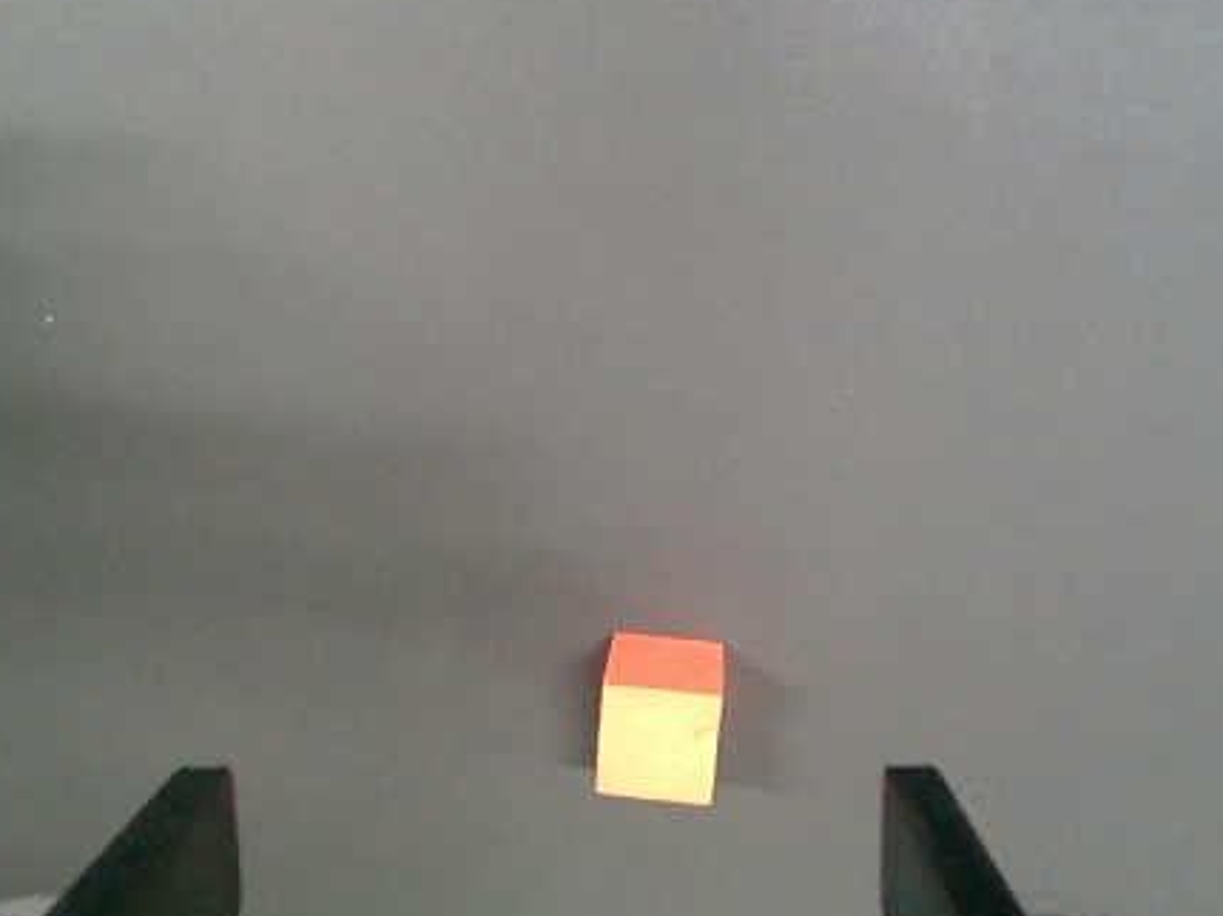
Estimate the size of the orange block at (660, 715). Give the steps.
Real size ≈ 8.2 cm
Endpoints: (652, 797), (668, 639)
Apparent size = √((668 − 652)² + (797 − 639)²) = 159 px
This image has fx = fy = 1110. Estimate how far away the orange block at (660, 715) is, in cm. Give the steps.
Depth = focal length × real size / apparent size = 1110 × 8.2 / 159 = 57.2 cm
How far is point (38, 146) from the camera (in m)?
0.573
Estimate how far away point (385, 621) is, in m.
0.619
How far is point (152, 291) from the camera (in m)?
0.586
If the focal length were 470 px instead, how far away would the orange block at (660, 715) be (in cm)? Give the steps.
Depth = focal length × real size / apparent size = 470 × 8.2 / 159 = 24.2 cm
